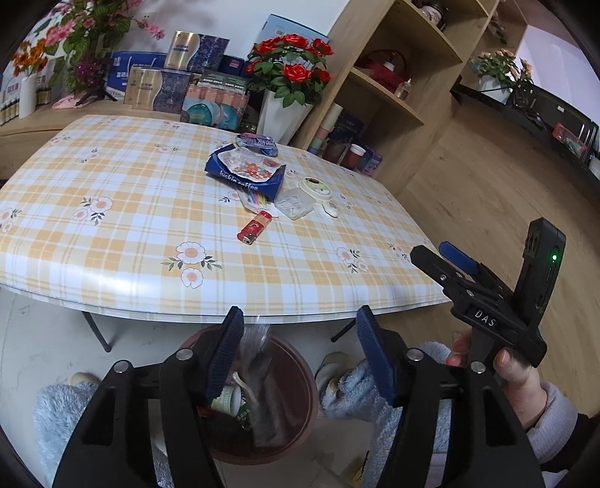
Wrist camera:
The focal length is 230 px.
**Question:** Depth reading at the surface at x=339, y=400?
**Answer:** 54.5 cm

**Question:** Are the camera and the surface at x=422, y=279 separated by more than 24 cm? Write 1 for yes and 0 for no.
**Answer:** 1

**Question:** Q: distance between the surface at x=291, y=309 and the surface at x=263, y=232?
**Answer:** 13.2 cm

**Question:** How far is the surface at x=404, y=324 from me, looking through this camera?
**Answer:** 90.1 cm

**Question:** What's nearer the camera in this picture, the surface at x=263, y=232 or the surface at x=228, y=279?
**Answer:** The surface at x=228, y=279

